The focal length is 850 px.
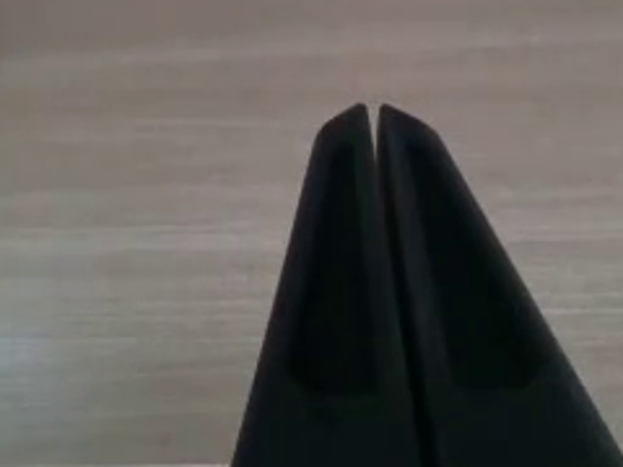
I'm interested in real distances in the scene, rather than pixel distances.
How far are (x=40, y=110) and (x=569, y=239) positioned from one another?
0.328 meters

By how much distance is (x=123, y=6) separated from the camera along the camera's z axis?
1.859ft

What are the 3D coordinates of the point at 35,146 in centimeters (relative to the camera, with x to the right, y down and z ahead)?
(-16.9, -5.4, 51.7)

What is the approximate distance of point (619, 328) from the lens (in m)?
0.442

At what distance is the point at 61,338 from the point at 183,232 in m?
0.088

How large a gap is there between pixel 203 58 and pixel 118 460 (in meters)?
0.255

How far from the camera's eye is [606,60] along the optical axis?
52.1 cm

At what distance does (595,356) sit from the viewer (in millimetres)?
436

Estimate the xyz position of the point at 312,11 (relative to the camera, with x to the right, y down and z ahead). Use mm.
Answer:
(1, -147, 554)

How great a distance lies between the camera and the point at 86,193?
19.66 inches

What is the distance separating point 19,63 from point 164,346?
0.746ft

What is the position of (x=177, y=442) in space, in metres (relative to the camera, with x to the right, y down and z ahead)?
(-0.066, 0.102, 0.427)

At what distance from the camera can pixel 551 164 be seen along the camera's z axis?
1.603ft

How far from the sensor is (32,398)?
0.441 metres

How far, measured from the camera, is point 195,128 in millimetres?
516

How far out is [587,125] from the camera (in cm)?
50.0
